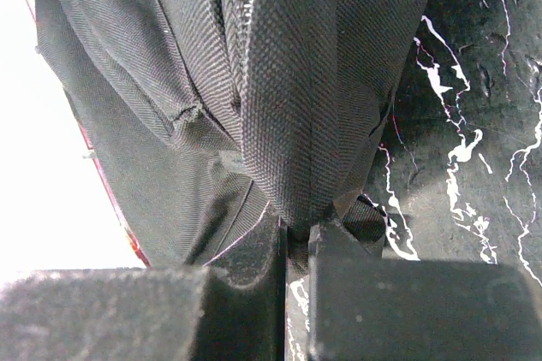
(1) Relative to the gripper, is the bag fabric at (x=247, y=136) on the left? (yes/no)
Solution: yes
